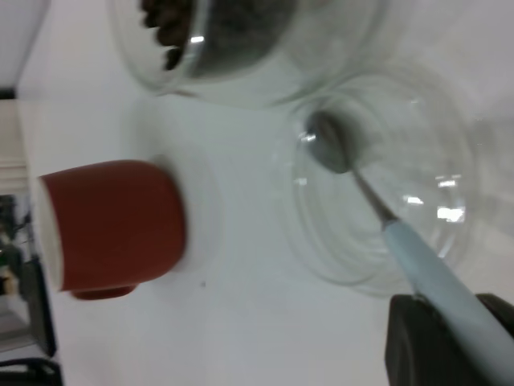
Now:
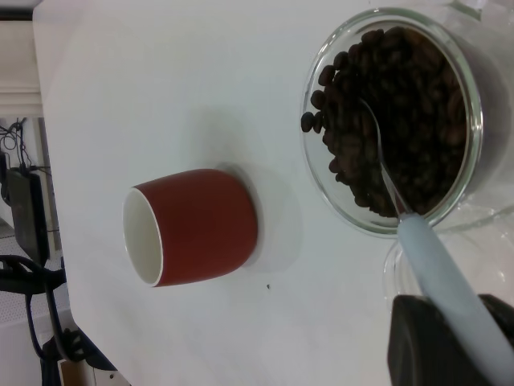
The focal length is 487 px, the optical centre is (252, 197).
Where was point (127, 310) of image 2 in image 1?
[103, 375]
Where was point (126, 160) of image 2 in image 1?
hidden
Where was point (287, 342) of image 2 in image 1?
[227, 352]
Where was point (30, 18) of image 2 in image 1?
[13, 96]
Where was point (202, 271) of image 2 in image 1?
[117, 270]
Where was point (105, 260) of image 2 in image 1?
[82, 322]
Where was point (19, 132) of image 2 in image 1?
[29, 223]
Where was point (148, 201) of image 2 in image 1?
[45, 189]
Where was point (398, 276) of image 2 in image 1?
[306, 214]
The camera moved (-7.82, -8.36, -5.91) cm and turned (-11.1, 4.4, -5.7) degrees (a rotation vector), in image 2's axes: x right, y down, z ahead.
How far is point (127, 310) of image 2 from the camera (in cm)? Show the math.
Same point in image 1: (103, 375)
Lens distortion: small
With the camera's turn undone = (103, 375) rotated by (11.1, -4.4, 5.7) degrees = (57, 261)
Parallax in x = 57 - 127 = -70 px
Pixels from centre = 57 - 252 = -195 px
Depth = (focal length * move right - pixels from centre * move ahead) / parallax = (487 * (-7.82) - (-195) * (-5.91)) / (-70) = (-3808.34 - 1152.45) / (-70) = -4960.79 / (-70) = 70.9 cm
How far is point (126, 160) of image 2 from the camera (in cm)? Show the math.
Same point in image 1: hidden, so can't triangulate
Estimated depth ≈ 62.2 cm
